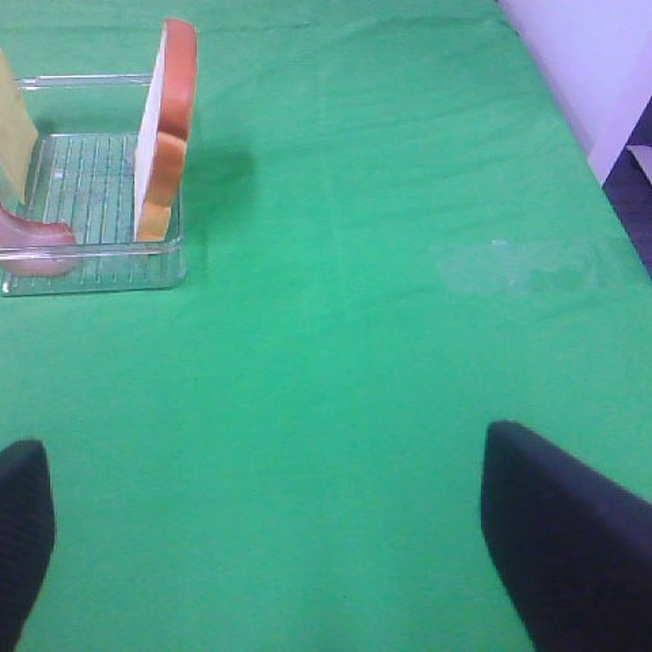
Should the TCP slide left or right to align with the bread slice at (165, 132)?
left
How far is the bread slice at (165, 132) beyond where the jaws currently end, along the gripper axis? I need it in inches. Just the number.
12.2
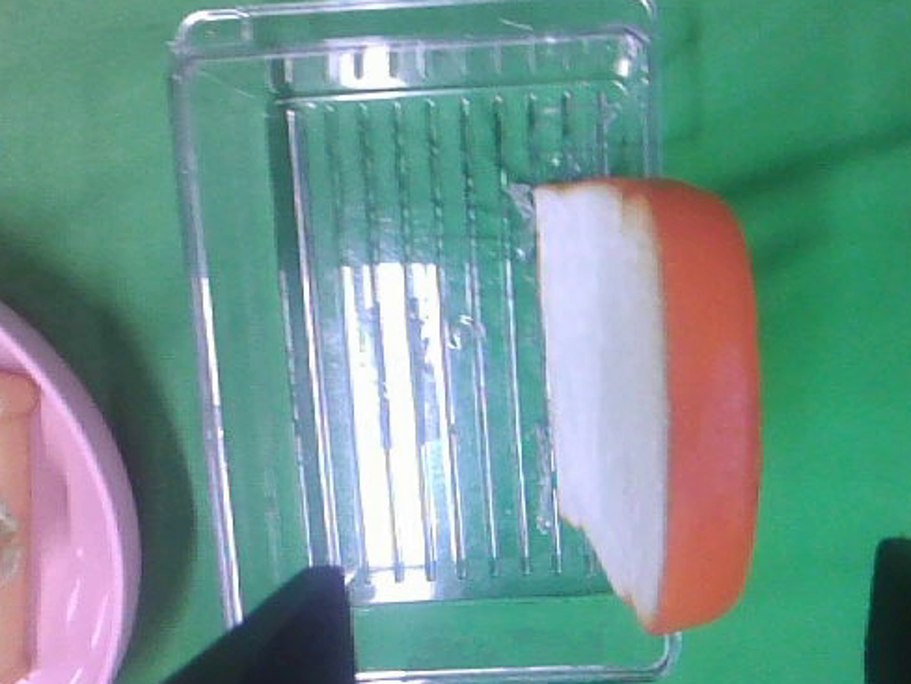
Should the TCP slide left or right to align with the plate at (84, 550)?
left
How far is the plate at (84, 550) beyond where the jaws currently end, along the gripper axis? I need it in inches. Just the number.
7.1
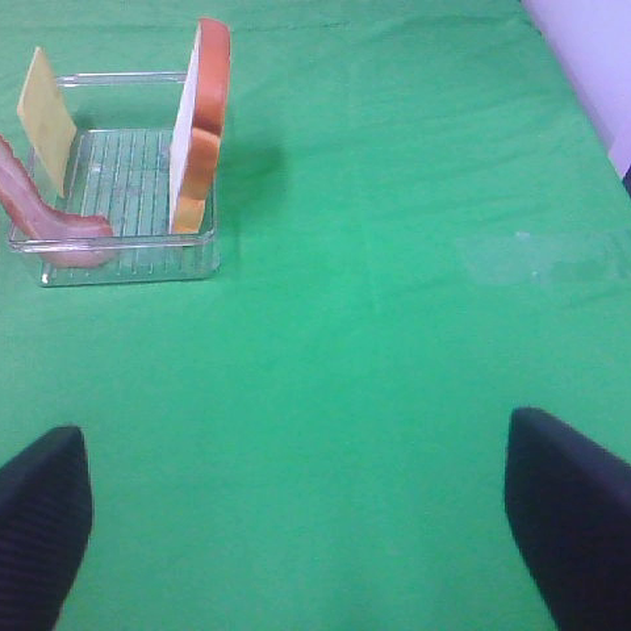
Should the TCP slide left or right to align with the bread slice at (199, 128)?
left
How far is the bread slice at (199, 128) beyond where the jaws currently end, along the gripper axis? I need it in inches. Just the number.
12.2
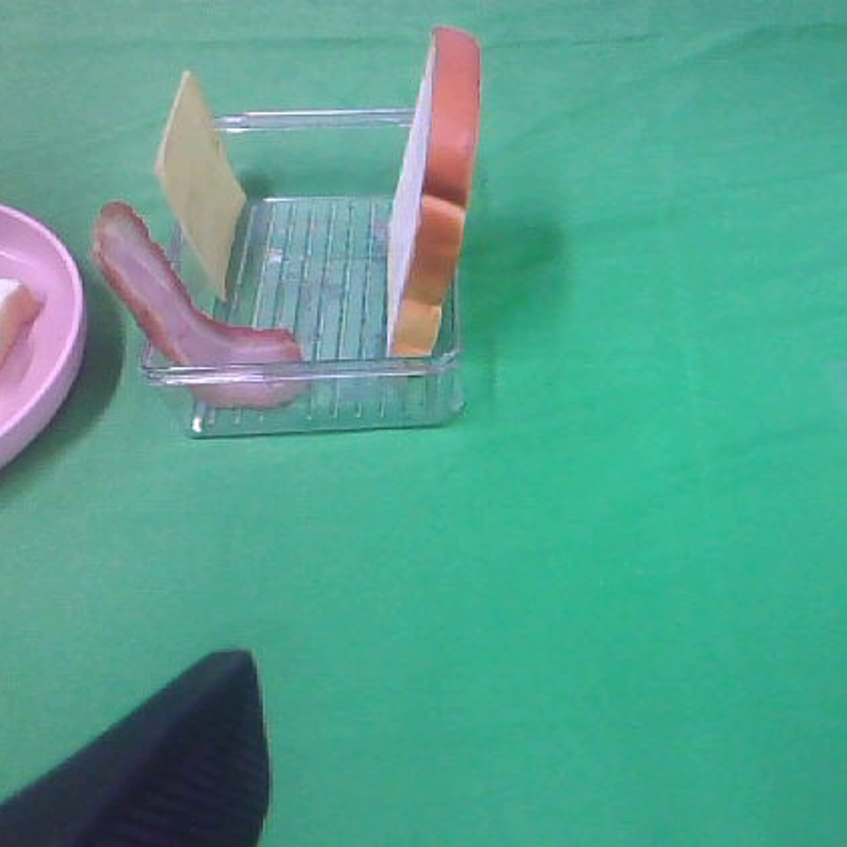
Should the TCP slide left or right to align with the bread slice at (432, 195)?
left
How far is the bread slice at (432, 195) beyond where the jaws currently end, along the gripper axis? I need it in inches. Just the number.
12.2
